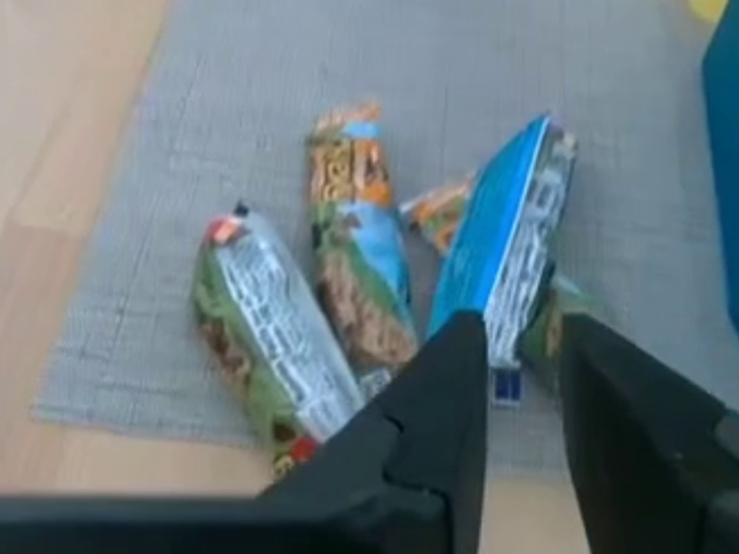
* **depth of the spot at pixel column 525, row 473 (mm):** 258
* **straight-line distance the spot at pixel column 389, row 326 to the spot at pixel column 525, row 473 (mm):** 71
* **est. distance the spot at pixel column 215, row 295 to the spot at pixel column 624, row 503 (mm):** 195
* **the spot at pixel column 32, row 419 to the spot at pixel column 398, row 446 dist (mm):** 220
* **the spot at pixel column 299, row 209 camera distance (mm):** 296
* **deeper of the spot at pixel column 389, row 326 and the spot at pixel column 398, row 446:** spot at pixel column 389, row 326
